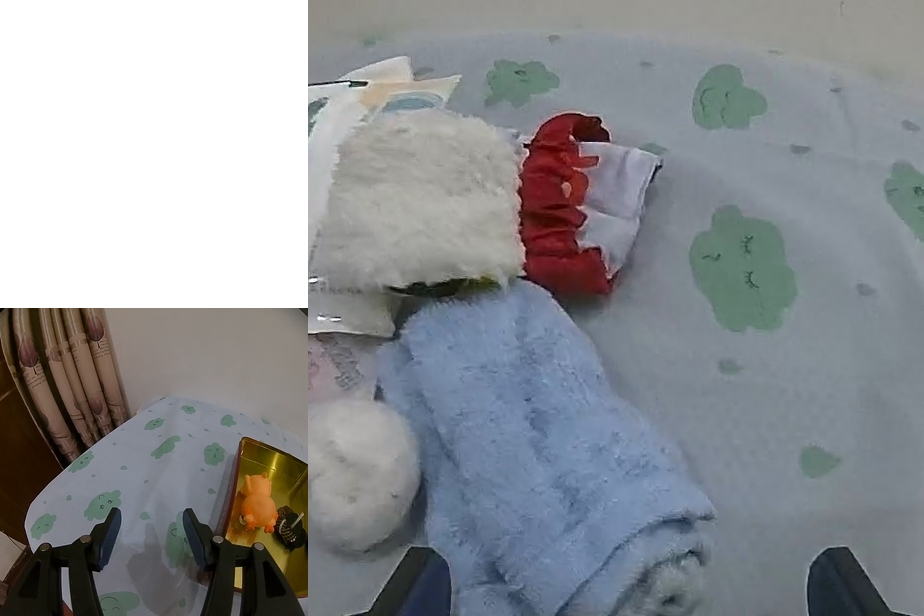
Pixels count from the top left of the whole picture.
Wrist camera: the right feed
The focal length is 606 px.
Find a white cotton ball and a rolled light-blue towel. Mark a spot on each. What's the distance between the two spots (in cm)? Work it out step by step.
White cotton ball: at (353, 478), depth ≈ 13.9 cm
Rolled light-blue towel: at (554, 458), depth ≈ 14.1 cm
Difference across the image ≈ 5.2 cm
Depth difference = 14.1 - 13.9 = 0.2 cm
Straight-line distance = √(difference across the image² + depth difference²) = √(5.2² + 0.2²) = 5.2 cm
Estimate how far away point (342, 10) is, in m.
0.353
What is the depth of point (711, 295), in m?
0.228
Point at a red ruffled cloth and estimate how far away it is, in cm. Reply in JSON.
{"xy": [564, 203], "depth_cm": 21.7}
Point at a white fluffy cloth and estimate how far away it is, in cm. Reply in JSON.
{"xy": [426, 203], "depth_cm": 15.8}
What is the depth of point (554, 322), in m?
0.176
